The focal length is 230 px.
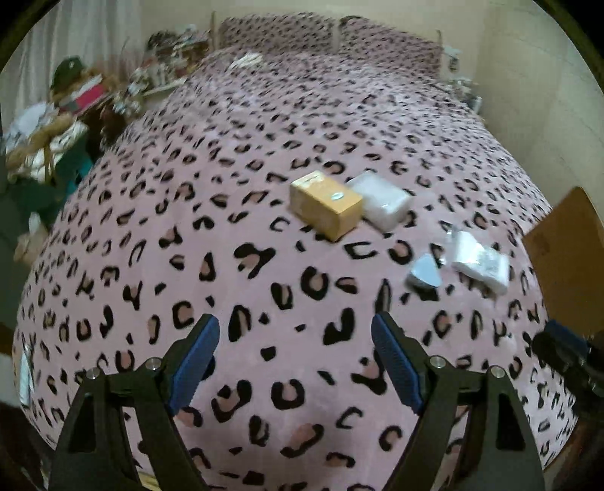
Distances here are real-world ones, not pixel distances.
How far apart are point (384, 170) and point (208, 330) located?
37.0cm

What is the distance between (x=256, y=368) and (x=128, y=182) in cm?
39.4

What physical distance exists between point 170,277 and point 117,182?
274 millimetres

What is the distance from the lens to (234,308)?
237 millimetres

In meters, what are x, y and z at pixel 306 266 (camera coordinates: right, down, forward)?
(0.012, 0.016, 0.262)

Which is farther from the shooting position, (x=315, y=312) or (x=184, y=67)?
(x=184, y=67)

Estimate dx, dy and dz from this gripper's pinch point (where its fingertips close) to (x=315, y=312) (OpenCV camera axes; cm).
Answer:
(2.1, 2.8, 10.5)

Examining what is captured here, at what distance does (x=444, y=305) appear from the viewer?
0.766 ft

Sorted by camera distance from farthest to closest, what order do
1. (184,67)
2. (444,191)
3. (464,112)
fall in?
1. (184,67)
2. (464,112)
3. (444,191)

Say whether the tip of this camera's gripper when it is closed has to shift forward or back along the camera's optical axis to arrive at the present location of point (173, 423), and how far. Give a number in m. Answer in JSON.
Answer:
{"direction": "back", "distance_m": 0.083}

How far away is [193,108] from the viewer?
522 mm

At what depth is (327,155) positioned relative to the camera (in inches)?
14.88

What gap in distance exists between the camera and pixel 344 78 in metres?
0.718

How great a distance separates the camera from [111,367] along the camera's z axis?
18.8 cm

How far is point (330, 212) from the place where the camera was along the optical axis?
251mm

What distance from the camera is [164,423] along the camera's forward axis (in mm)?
45

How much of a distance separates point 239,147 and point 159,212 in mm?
188

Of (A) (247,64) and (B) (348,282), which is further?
(A) (247,64)

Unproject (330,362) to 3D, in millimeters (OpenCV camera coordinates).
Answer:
(35, 109, 210)

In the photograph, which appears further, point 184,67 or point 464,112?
point 184,67

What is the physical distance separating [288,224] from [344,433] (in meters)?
0.251

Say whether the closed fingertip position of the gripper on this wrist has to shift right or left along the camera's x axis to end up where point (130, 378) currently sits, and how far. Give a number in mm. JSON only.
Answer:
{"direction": "left", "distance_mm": 61}

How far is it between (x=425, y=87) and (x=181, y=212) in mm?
1308

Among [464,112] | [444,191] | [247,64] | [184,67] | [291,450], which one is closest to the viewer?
[291,450]

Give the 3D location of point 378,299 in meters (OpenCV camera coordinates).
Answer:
(0.091, 0.052, 0.239)

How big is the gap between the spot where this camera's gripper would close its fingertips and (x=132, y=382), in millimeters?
94

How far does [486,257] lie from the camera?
0.231m
